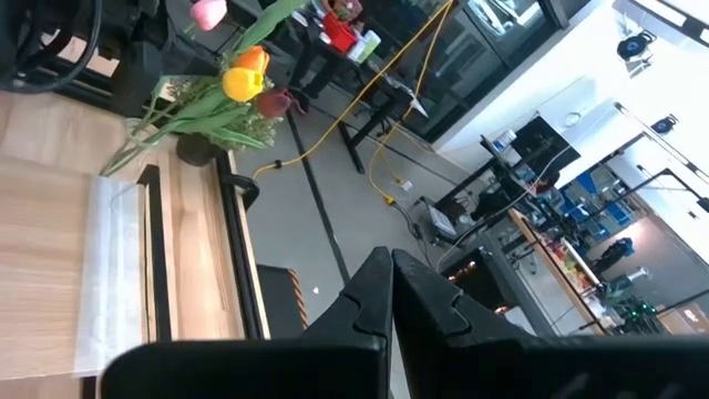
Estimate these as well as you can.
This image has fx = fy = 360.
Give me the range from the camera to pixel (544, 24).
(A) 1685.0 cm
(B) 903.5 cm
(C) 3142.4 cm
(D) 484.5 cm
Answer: (D) 484.5 cm
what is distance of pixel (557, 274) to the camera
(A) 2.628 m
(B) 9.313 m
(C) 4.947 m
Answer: (A) 2.628 m
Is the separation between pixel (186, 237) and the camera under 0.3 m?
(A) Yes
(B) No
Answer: (B) No
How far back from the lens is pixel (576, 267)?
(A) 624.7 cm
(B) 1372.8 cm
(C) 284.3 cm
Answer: (C) 284.3 cm
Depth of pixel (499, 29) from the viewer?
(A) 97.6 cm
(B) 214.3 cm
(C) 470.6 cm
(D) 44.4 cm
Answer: (C) 470.6 cm
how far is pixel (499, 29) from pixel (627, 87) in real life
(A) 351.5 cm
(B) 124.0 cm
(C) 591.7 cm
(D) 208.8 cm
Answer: (D) 208.8 cm
